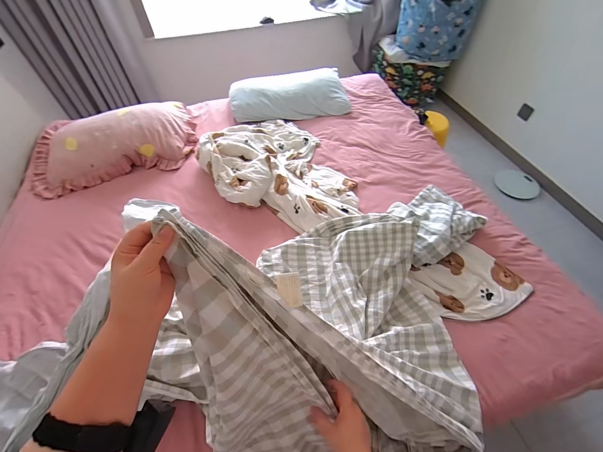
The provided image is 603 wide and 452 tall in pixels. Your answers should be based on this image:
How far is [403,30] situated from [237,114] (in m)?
1.62

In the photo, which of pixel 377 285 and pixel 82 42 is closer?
pixel 377 285

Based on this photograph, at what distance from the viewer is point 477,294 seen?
3.042 feet

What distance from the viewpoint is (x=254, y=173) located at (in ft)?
3.77

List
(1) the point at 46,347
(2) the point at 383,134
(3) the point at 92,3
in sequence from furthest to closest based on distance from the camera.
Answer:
1. (3) the point at 92,3
2. (2) the point at 383,134
3. (1) the point at 46,347

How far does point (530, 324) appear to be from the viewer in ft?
2.86

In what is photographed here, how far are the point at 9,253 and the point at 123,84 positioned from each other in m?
1.48

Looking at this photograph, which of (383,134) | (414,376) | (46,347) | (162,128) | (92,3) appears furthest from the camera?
(92,3)

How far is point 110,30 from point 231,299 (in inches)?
88.64

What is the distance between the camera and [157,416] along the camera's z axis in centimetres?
32.6

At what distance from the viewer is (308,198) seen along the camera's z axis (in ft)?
3.61

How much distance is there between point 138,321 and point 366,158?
1.24 metres

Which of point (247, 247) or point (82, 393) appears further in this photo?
point (247, 247)

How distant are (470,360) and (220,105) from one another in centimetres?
172.7

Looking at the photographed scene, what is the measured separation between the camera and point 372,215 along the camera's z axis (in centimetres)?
99.5

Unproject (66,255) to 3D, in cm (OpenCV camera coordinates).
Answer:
(-85.0, 10.5, 103.6)

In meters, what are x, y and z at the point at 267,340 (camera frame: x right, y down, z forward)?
(-0.049, 0.167, 0.418)

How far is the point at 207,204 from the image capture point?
1.20 m

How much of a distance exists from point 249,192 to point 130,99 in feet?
5.29

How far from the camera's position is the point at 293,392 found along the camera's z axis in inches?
19.32

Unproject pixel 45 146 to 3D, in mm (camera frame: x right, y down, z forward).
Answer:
(-1199, -371, 1341)

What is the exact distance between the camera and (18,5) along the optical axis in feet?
5.21
